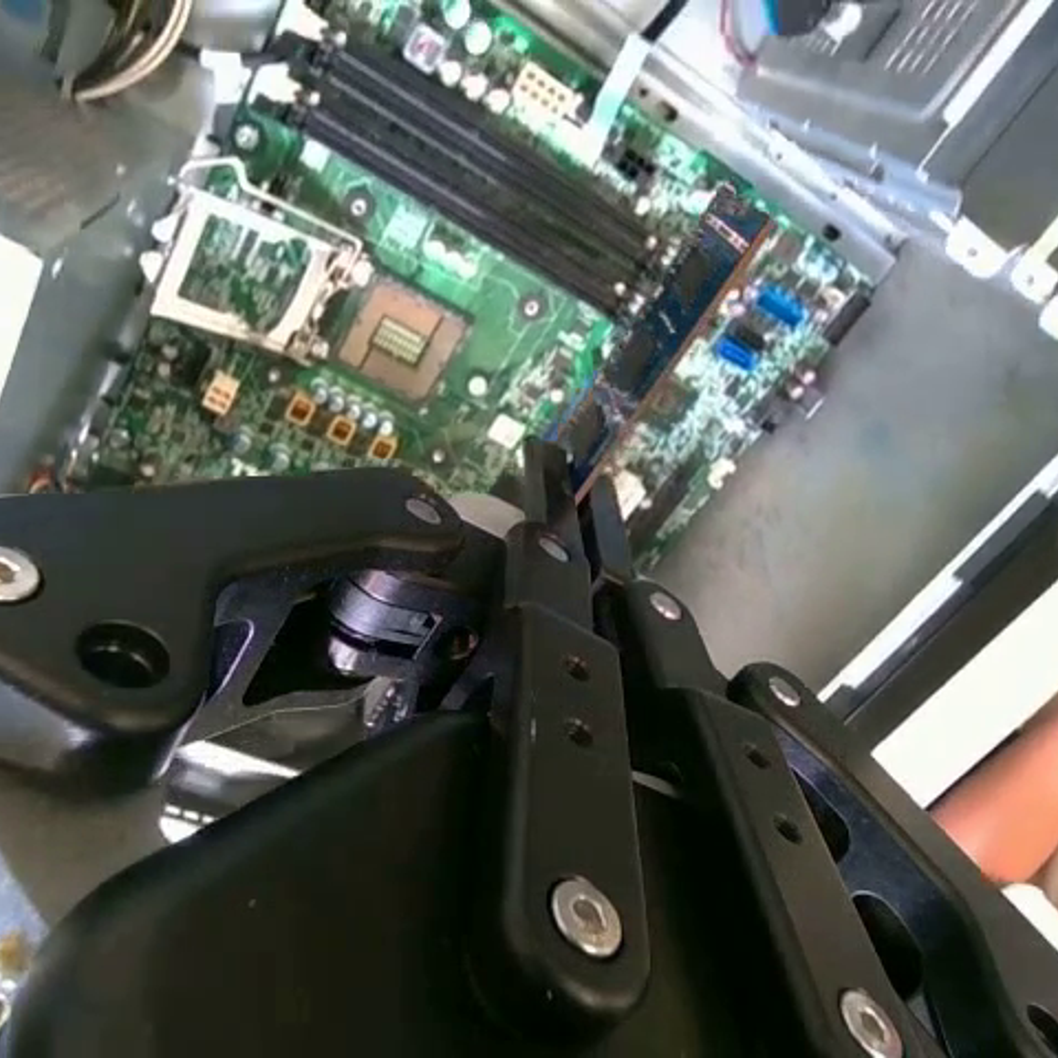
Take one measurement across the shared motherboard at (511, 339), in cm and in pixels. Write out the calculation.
Actual size ≈ 24.8 cm
Endpoints: (175, 205), (758, 438)
Size in pixels = √((758 − 175)² + (438 − 205)²) = 628 px
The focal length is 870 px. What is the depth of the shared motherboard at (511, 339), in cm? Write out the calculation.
Depth = focal length × actual size ÷ size in pixels = 870 × 24.8 ÷ 628 = 34.4 cm
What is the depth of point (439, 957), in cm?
6.3
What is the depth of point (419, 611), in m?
0.11
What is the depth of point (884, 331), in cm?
34.2
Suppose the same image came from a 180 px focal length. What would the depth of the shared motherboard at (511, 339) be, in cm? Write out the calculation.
Depth = focal length × actual size ÷ size in pixels = 180 × 24.8 ÷ 628 = 7.1 cm
